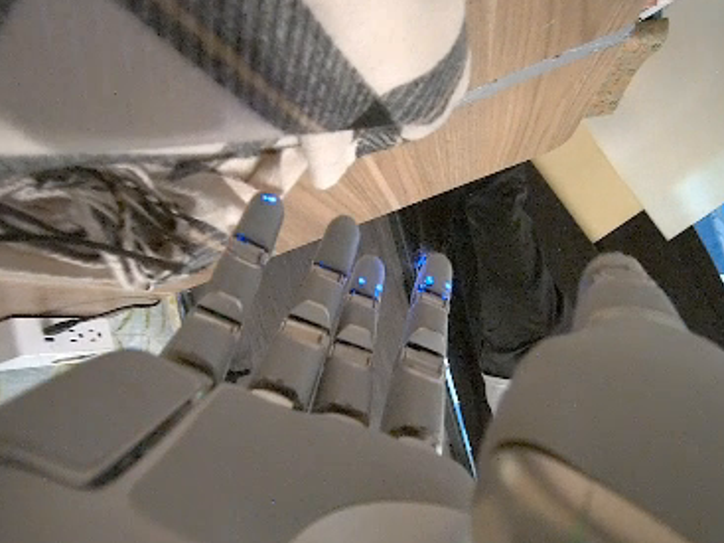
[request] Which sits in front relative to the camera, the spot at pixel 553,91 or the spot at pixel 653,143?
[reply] The spot at pixel 553,91.
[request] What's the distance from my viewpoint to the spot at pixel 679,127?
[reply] About 149.4 cm.
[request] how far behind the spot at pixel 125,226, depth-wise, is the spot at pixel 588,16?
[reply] About 6.8 cm.
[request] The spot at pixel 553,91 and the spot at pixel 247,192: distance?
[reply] About 26.7 cm.
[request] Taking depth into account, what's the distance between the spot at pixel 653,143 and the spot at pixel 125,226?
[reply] About 179.4 cm.
